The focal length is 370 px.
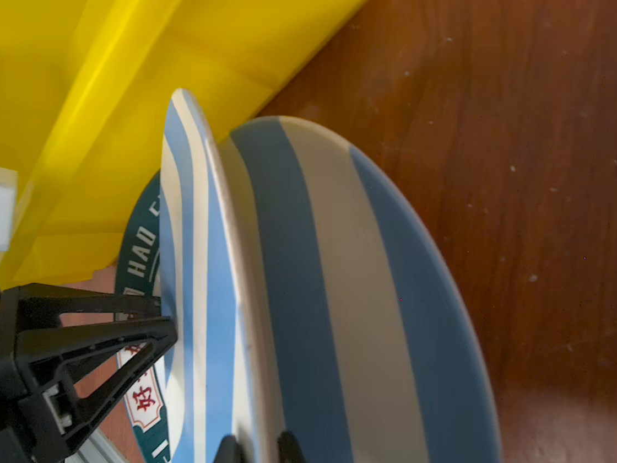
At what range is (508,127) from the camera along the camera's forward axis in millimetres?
146

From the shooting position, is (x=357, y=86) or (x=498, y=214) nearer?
(x=498, y=214)

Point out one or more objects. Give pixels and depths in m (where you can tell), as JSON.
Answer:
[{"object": "yellow plastic bin", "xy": [151, 35], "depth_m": 0.122}, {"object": "blue-white striped plate", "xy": [352, 322]}]

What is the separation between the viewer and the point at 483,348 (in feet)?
0.491

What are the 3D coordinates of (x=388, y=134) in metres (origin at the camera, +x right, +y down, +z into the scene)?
(0.033, -0.039, 0.171)

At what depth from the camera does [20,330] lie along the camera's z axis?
0.592 feet

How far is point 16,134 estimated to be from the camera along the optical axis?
310 millimetres

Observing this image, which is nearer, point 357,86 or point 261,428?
point 261,428

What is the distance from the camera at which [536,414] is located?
140 millimetres

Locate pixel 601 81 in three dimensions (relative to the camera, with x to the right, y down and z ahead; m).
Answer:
(0.090, -0.044, 0.132)

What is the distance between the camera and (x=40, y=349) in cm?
16.6

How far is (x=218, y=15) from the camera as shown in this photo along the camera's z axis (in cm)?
13.6

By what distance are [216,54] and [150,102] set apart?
35 mm

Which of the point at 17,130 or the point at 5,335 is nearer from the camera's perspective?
the point at 5,335

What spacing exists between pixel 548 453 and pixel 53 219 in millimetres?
253

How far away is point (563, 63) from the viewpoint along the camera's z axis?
0.449ft

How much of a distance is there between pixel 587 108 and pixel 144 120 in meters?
0.169

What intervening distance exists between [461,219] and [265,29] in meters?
0.107
